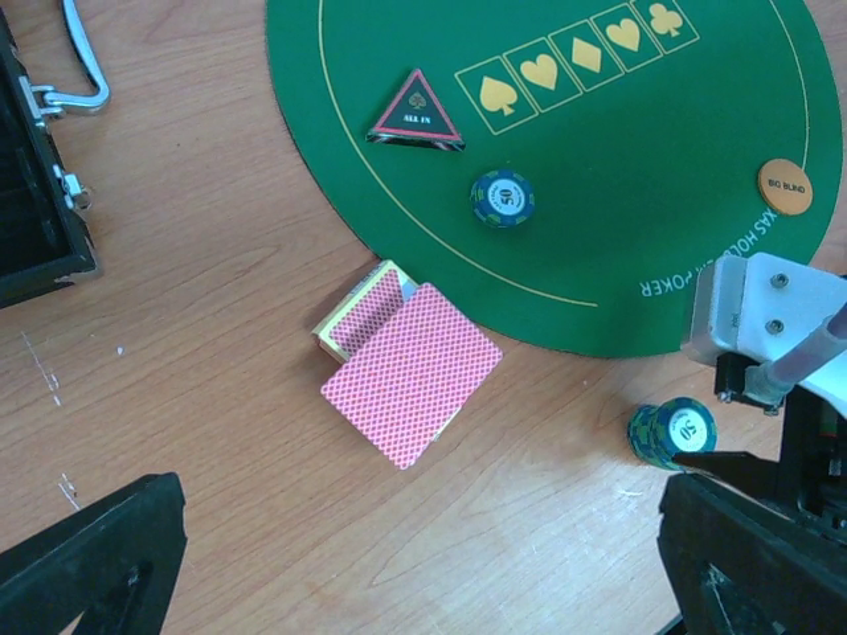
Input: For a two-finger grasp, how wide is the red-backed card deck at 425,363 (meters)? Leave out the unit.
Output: 0.063
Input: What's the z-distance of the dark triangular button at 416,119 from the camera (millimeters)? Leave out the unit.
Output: 351
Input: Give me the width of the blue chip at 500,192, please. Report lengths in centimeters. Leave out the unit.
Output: 4.3
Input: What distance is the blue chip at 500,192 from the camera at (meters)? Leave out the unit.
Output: 0.348
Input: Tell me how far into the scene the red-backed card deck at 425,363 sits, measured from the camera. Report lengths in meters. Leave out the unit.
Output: 0.294
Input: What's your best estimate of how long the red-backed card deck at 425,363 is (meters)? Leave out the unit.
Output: 0.089
